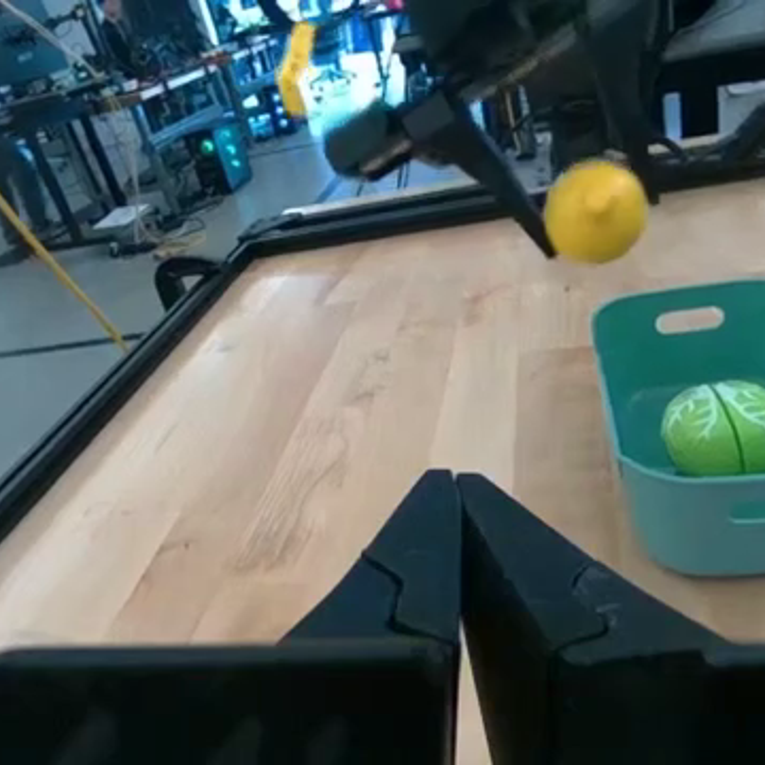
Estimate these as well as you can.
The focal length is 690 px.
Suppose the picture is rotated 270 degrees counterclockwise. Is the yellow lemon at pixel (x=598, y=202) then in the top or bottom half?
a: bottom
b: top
a
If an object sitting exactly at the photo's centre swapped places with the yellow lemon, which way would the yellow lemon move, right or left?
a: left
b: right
a
